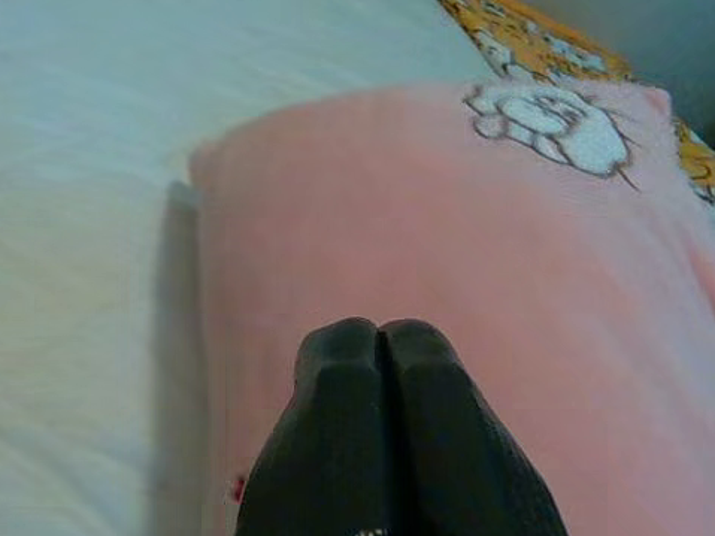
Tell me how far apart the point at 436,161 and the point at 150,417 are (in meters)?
0.173

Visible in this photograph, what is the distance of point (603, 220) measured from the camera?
246mm

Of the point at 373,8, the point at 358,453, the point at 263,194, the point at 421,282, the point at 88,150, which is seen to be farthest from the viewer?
the point at 373,8

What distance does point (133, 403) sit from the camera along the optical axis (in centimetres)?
27.6

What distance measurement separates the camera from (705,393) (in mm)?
204

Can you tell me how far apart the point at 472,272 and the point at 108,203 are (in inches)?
9.52

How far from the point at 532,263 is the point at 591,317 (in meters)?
0.027

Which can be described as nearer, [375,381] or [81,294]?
[375,381]

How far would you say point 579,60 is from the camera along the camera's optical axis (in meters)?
1.331

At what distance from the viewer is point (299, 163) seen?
0.285 m

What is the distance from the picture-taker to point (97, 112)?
41.7cm

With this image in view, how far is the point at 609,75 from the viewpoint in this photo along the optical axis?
1.386 m

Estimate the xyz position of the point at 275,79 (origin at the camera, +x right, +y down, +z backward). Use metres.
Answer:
(-0.080, -0.181, -0.592)

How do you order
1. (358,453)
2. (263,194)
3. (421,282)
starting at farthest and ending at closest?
(263,194) > (421,282) > (358,453)

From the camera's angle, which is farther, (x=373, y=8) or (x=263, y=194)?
(x=373, y=8)

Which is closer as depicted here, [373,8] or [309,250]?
[309,250]

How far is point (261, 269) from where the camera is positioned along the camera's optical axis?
25.3 centimetres

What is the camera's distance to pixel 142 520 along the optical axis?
241 mm

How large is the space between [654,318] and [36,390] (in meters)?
0.251

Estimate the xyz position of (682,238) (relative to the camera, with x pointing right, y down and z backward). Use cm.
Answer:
(13.7, -1.2, -26.4)

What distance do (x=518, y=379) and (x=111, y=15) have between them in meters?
0.494

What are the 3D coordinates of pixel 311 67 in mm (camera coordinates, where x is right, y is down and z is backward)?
(-50, -213, -656)

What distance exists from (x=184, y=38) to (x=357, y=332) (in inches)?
21.42
